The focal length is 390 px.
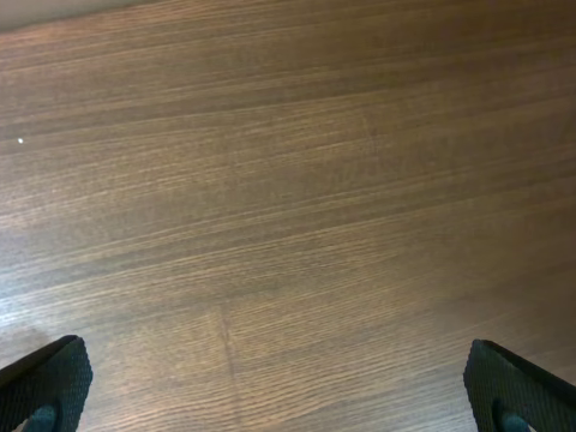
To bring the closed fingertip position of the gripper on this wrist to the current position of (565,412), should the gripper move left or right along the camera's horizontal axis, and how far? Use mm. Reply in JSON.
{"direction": "right", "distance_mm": 48}

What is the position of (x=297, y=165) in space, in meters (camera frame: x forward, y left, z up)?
(0.347, -0.008, 0.045)

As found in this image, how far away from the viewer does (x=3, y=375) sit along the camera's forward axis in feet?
0.227

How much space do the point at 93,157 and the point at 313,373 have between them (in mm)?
260

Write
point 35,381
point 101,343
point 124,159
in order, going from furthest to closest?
point 124,159 > point 101,343 > point 35,381

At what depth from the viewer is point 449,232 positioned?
349 millimetres

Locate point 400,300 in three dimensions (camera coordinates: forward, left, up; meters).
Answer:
(0.334, -0.095, -0.072)

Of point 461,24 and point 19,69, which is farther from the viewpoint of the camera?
point 461,24

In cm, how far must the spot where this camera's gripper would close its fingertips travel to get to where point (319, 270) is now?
23.9

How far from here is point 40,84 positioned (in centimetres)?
33.6

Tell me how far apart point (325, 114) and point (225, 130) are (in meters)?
0.093

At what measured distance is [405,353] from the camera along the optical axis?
32.6cm

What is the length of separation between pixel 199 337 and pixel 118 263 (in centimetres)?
9.1

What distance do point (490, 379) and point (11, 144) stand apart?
1.251 ft

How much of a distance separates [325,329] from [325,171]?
13.6cm

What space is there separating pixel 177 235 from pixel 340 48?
232 millimetres

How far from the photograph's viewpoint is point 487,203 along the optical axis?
35.8 cm

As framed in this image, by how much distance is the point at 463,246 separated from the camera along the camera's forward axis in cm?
34.8

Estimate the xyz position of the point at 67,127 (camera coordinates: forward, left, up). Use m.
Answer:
(0.332, 0.192, 0.077)

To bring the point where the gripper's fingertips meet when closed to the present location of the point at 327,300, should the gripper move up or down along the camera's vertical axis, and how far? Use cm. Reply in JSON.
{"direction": "down", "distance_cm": 3.6}

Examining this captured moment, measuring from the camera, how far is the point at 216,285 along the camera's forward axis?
0.321 meters

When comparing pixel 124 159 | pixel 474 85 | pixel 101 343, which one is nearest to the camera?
pixel 101 343

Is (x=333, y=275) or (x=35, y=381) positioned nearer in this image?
(x=35, y=381)

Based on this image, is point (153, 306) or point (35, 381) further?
point (153, 306)

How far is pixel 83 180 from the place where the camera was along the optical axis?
32.5 cm

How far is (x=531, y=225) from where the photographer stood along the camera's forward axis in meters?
0.358

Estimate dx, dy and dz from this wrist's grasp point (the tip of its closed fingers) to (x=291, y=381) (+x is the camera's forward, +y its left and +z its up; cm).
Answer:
(21.8, -0.5, -9.8)
